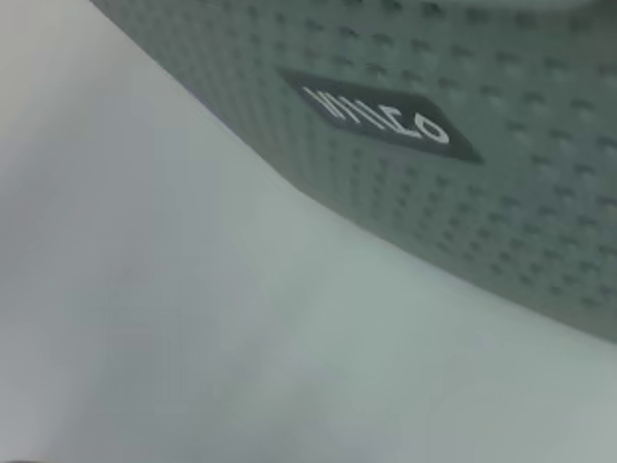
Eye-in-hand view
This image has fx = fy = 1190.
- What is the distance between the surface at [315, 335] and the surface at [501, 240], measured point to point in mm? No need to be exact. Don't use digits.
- One hundred nineteen millimetres.
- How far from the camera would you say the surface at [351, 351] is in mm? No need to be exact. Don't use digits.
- Three hundred seventy-three millimetres.
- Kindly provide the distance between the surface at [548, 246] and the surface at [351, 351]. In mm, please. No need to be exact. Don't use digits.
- One hundred twenty-one millimetres.
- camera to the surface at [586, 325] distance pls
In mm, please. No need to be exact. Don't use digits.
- Three hundred three millimetres.
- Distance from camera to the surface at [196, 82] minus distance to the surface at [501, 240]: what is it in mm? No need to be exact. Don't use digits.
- Seventy-three millimetres.
